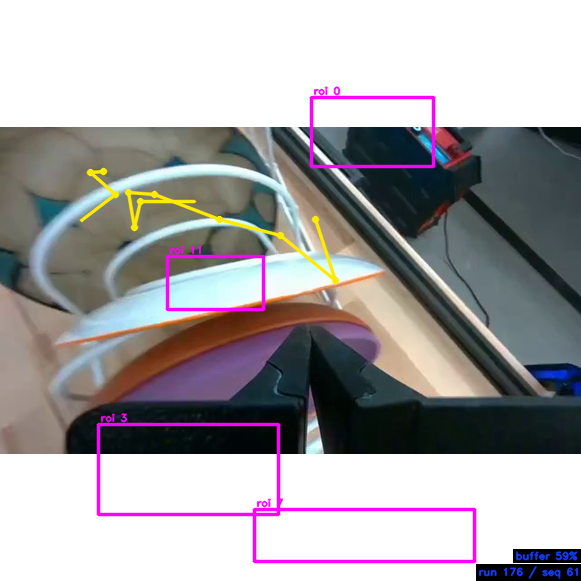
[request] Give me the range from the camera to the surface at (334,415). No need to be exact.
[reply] Approx. 72mm
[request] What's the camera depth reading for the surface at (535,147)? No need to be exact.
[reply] Approx. 1571mm
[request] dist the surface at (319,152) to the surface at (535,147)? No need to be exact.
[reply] Approx. 1842mm
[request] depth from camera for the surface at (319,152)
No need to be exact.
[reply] Approx. 379mm
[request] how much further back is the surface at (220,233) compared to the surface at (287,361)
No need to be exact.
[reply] Approx. 186mm
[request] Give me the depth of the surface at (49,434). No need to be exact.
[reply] Approx. 262mm
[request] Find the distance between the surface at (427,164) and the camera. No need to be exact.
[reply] Approx. 1024mm
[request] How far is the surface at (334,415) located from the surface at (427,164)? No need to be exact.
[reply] Approx. 1157mm
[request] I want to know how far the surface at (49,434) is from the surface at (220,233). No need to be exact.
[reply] Approx. 236mm
